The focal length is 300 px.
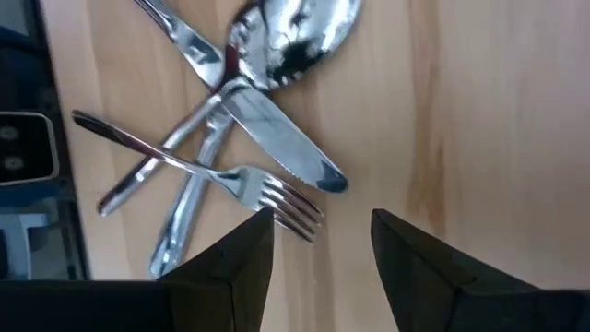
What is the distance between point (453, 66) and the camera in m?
0.105

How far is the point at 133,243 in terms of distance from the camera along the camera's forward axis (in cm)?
19.4

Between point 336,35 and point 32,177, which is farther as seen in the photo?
point 32,177

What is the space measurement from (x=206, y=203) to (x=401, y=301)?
11.4cm

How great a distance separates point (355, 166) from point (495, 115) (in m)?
0.052

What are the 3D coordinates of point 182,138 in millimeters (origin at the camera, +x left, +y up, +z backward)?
(60, 16, -159)

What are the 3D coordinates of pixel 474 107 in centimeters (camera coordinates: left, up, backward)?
(-6.3, 2.1, -10.4)

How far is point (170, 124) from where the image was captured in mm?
165

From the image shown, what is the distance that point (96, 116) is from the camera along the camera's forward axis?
191 millimetres

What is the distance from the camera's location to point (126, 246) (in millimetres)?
198

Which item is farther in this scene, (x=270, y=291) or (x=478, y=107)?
(x=270, y=291)

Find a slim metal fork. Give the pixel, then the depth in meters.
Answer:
(221, 175), 0.153 meters

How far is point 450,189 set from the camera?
0.363 feet

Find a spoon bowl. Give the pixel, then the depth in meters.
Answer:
(295, 37), 0.120 meters

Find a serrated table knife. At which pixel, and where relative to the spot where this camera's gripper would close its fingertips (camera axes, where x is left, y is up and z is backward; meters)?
[277,129], offset (0.018, 0.036, -0.023)

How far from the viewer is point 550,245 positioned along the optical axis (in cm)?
10.0

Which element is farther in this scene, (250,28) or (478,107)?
(250,28)

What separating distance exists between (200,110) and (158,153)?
42 millimetres

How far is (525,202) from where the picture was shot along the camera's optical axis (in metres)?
0.102

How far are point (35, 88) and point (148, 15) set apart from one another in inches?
4.24
